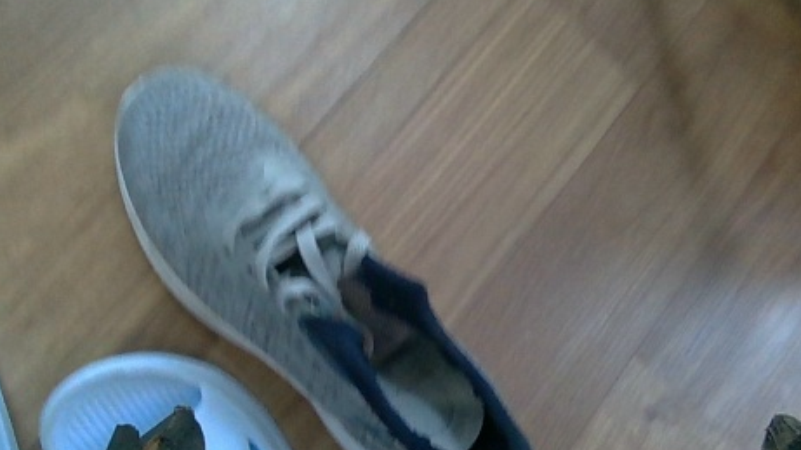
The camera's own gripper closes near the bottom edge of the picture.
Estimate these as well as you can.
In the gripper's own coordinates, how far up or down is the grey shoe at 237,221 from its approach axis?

Down 7.0 centimetres.

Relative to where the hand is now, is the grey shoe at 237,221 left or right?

Left.

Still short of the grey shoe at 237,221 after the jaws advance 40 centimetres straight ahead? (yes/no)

No.

